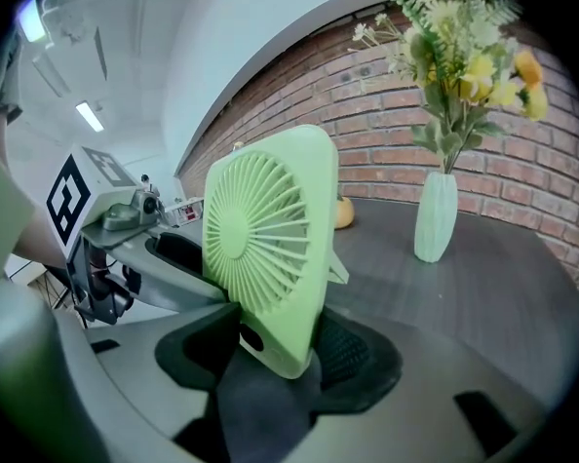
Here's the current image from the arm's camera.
(1) From where this photo was taken, how far away is the fan seen at (266, 242)?
Solution: 0.082 m
(2) What's the depth to pixel (250, 177)?
Solution: 0.088 m
(3) Compare pixel (402, 256) with pixel (302, 274): which one is closer to the camera?
Solution: Pixel (302, 274)
(4) Is pixel (371, 119) more distant from the camera than 0.7 m?
Solution: No
(5) Roughly how far is pixel (402, 256) from the fan seen at (266, 242) in the actual scene?
Solution: 0.236 m
(6) Pixel (250, 177) is how far from pixel (302, 274)?
Solution: 0.065 m
(7) Guess how far pixel (294, 216) is from the lens.
Solution: 0.074 m
(8) Is distance camera to pixel (212, 295) smaller than 0.18 m?
Solution: Yes
